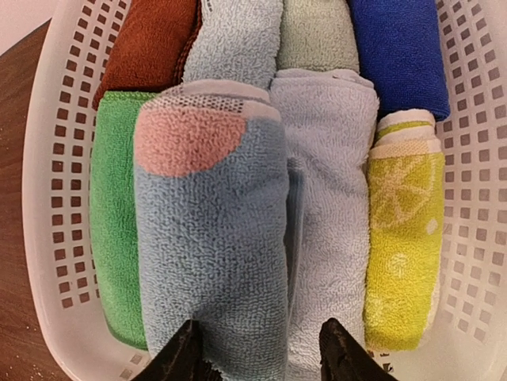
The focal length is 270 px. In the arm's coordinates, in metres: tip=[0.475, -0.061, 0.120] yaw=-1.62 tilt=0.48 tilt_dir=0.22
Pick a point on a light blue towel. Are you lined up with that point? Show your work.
Light blue towel: pixel (236, 45)
Spot straight below the gripper: (261, 332)
Error right in the picture ≈ -0.014 m
Error up in the picture ≈ 0.131 m
Picture right, in the arm's axes = (cos(yaw), sin(yaw)) = (cos(-1.62), sin(-1.62)) = (-0.049, -0.999)
Picture up, in the arm's axes = (-sin(yaw), cos(yaw)) = (0.999, -0.049)
Move = error right × picture right + error up × picture up = -0.014 × (-0.049, -0.999) + 0.131 × (0.999, -0.049) = (0.132, 0.008) m
Goal = tip + move = (0.475, -0.061) + (0.132, 0.008) = (0.607, -0.053) m
Distance to move = √(0.132² + 0.008²) = 0.132 m
Lined up (within 0.02 m)? 0.132 ≥ 0.02, so no
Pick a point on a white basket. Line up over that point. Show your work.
White basket: pixel (465, 349)
Spot straight below the gripper: (261, 332)
Error right in the picture ≈ 0.107 m
Error up in the picture ≈ -0.032 m
Picture right, in the arm's axes = (cos(yaw), sin(yaw)) = (cos(-1.62), sin(-1.62)) = (-0.049, -0.999)
Picture up, in the arm's axes = (-sin(yaw), cos(yaw)) = (0.999, -0.049)
Move = error right × picture right + error up × picture up = 0.107 × (-0.049, -0.999) + (-0.032) × (0.999, -0.049) = (-0.037, -0.105) m
Goal = tip + move = (0.475, -0.061) + (-0.037, -0.105) = (0.438, -0.166) m
Distance to move = √((-0.037)² + (-0.105)²) = 0.111 m
Already lined up (within 0.02 m)? 0.111 ≥ 0.02, so no
